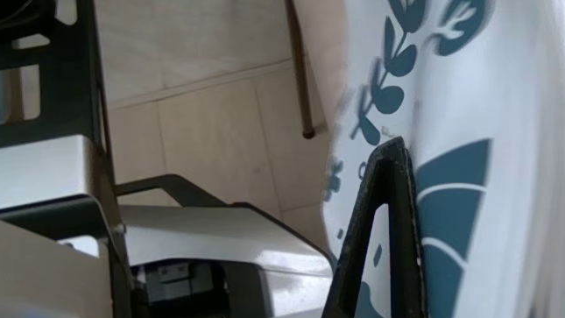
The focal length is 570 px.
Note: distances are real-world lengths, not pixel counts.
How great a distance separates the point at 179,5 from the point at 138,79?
21.8cm

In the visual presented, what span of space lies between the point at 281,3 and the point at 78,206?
100.6 centimetres

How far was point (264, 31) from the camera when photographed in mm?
1361

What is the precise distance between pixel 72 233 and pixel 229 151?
0.773 metres

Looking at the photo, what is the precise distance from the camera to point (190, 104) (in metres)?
1.328

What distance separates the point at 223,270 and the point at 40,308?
1.626 feet

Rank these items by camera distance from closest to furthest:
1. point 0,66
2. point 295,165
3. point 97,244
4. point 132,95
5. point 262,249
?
point 97,244 < point 0,66 < point 262,249 < point 295,165 < point 132,95

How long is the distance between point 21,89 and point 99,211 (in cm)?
14.8

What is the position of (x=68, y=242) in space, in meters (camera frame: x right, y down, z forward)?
(-0.165, 0.066, 0.474)

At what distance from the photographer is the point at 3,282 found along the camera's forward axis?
328mm

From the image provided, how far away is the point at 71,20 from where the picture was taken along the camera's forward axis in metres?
0.570

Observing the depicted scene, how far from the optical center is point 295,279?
0.818m

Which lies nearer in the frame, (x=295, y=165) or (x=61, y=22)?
(x=61, y=22)

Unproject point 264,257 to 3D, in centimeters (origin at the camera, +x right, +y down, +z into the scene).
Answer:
(-2.1, 14.4, 83.7)

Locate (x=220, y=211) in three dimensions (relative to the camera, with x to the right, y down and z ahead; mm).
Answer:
(-89, 81, 886)

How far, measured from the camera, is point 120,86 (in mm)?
1397

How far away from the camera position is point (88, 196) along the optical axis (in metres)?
0.483

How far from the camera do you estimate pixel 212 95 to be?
1.323 meters

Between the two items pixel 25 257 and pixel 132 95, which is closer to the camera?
pixel 25 257

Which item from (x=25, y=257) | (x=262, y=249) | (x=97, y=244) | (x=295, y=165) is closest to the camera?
(x=25, y=257)

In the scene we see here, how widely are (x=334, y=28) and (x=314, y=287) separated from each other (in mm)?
560

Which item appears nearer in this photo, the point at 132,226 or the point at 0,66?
the point at 0,66

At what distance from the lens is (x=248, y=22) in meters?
1.382
